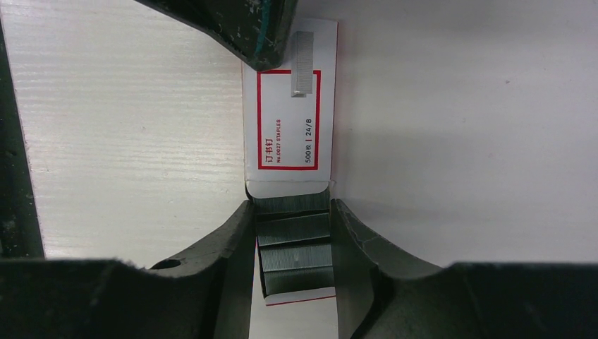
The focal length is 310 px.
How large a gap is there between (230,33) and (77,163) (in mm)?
108

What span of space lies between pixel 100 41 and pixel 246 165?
0.279 ft

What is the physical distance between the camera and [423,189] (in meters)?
0.151

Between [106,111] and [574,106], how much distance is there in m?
0.218

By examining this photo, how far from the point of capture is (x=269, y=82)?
12.7 cm

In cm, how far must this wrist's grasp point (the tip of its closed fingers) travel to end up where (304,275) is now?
3.6

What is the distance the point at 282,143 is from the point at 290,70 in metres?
0.031

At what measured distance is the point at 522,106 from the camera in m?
0.140

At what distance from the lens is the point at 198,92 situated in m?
0.140

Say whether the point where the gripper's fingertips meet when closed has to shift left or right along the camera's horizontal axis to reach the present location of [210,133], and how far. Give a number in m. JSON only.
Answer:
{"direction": "left", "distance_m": 0.040}

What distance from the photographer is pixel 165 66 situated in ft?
0.449

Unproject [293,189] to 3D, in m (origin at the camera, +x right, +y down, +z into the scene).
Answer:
(-0.002, 0.009, 0.143)

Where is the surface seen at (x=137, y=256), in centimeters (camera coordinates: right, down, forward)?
(-8.5, 4.6, 16.2)

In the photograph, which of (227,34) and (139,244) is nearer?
(227,34)

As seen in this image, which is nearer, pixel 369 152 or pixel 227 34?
pixel 227 34

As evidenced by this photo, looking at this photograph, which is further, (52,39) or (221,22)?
(52,39)

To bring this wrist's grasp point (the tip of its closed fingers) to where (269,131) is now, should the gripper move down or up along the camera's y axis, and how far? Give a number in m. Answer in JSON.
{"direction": "up", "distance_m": 0.034}

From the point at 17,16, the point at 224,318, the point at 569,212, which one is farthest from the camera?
the point at 569,212

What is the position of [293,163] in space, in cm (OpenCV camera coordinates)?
(-0.2, -0.3, 13.9)

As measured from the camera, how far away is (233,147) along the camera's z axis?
146mm

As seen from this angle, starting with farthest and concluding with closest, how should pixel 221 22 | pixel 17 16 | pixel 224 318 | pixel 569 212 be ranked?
pixel 569 212 → pixel 17 16 → pixel 221 22 → pixel 224 318

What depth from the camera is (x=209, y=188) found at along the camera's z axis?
0.498 ft

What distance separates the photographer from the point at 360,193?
0.151 m

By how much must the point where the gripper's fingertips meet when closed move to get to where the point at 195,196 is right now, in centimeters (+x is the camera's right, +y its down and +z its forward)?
(-4.9, -0.4, 0.3)

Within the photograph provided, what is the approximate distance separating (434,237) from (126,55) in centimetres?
17.3

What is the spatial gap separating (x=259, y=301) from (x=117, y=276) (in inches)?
5.73

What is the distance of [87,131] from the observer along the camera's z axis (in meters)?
0.145
